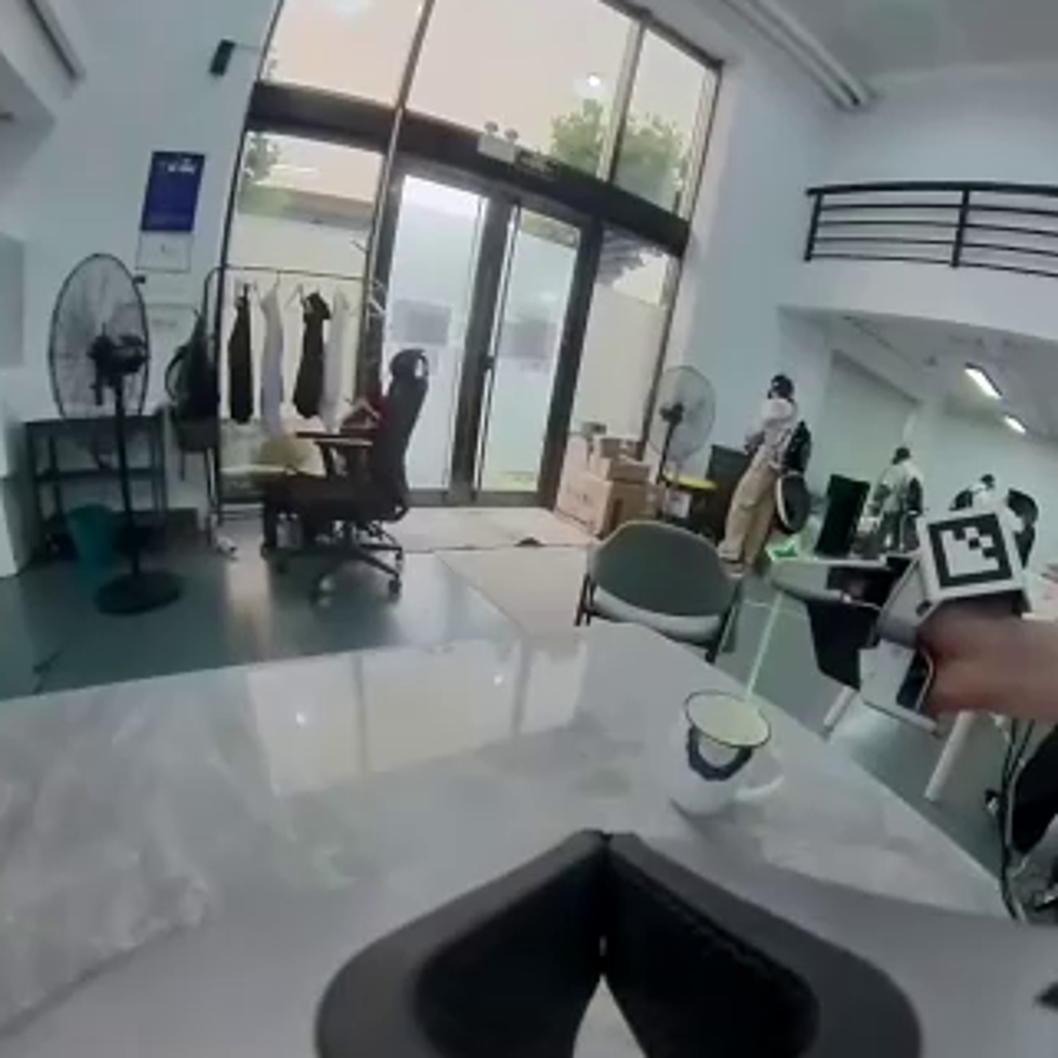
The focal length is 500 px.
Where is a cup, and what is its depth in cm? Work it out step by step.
Location: (723, 733)
Opposite edges: (726, 693), (726, 809)
Apparent span = 809 - 693 = 116 px
Real span ~ 10.0 cm
Depth = focal length * real span / apparent span = 500 * 10.0 / 116 = 43.1 cm
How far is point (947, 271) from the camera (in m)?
3.313
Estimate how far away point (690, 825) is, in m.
0.399
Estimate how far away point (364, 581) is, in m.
2.401
